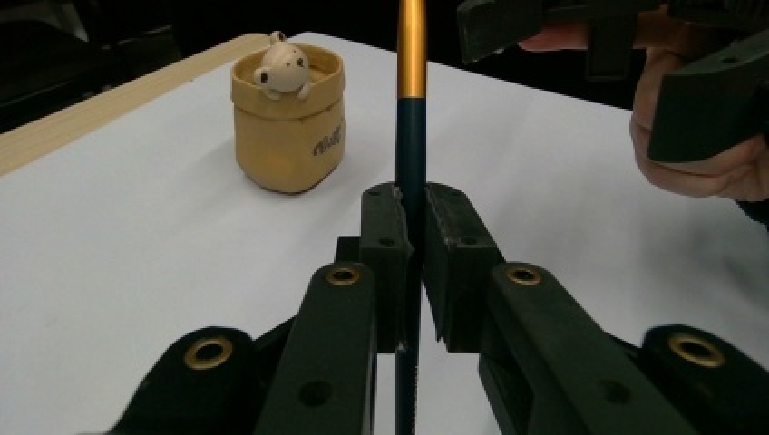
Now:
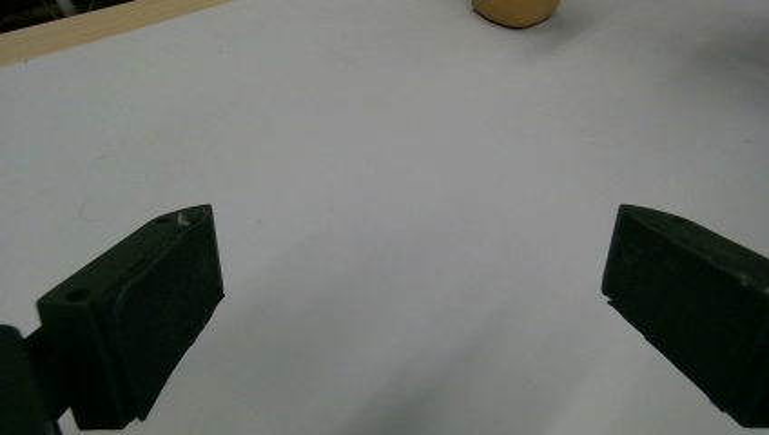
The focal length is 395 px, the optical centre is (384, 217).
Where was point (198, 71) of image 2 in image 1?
out of view
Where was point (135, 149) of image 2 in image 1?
out of view
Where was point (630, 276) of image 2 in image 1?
on the gripper
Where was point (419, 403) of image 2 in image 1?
out of view
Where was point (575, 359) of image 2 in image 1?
out of view
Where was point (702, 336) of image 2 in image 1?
on the gripper
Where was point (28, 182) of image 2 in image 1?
out of view
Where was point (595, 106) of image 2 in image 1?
hidden
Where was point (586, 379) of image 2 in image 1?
out of view
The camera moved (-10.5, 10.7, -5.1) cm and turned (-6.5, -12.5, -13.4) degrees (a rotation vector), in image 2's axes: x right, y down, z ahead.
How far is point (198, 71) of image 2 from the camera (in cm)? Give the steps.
Match in image 1: out of view, so can't triangulate
Depth by eye ≈ 27.5 cm
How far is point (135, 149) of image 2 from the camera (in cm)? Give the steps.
Match in image 1: out of view, so can't triangulate
Depth by eye ≈ 22.5 cm
